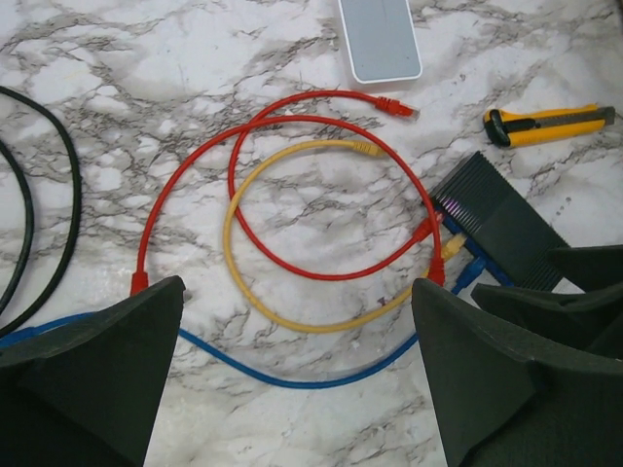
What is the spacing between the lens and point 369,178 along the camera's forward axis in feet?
1.194

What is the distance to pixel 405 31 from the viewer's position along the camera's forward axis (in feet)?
1.191

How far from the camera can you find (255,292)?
338 millimetres

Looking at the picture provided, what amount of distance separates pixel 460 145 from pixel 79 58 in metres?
0.368

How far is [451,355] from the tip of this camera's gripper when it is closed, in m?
0.063

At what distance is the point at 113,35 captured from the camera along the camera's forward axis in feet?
1.140

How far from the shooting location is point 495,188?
35.1 centimetres

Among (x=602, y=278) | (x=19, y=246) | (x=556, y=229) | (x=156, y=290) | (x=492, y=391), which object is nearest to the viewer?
(x=492, y=391)

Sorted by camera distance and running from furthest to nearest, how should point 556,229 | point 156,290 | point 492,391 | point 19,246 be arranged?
point 556,229 > point 19,246 > point 156,290 > point 492,391

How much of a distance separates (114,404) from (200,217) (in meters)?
0.254

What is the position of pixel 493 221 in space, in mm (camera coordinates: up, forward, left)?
(15, 347, -163)

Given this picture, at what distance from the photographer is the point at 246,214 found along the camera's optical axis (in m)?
0.345

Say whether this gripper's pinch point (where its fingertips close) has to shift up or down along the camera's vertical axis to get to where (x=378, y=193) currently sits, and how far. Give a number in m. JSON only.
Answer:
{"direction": "up", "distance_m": 0.062}

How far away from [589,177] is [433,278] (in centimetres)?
21.5

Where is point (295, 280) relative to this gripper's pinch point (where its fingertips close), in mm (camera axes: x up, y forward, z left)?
(-19, 194, 11)

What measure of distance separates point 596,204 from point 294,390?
359 mm

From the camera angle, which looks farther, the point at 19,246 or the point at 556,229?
the point at 556,229

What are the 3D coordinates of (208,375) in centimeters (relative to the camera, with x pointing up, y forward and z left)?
(-11.7, 32.4, 9.0)

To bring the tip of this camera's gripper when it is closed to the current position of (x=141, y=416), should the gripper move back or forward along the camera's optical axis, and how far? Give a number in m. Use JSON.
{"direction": "back", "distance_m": 0.037}

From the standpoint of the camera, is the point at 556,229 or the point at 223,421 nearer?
the point at 223,421

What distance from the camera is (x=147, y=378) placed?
0.116m

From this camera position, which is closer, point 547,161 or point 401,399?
point 401,399

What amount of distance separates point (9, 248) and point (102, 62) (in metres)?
0.182

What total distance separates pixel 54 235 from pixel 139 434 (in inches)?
10.86

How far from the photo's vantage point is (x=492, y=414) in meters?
0.083

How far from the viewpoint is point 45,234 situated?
31.9cm

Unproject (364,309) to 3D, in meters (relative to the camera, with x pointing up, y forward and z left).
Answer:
(-0.065, 0.349, -0.045)
